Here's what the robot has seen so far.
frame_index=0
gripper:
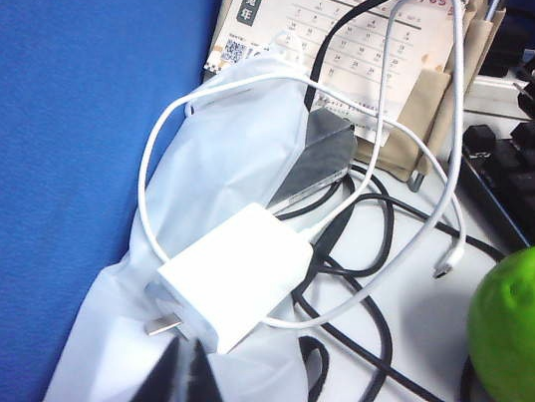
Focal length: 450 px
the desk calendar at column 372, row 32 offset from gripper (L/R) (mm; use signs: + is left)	-109
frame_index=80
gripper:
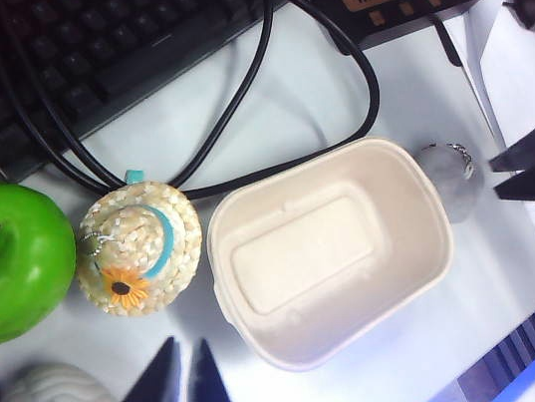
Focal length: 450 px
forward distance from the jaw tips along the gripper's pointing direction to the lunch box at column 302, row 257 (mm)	196
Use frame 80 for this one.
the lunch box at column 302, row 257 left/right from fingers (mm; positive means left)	-61
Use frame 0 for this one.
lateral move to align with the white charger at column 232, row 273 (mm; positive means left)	-9
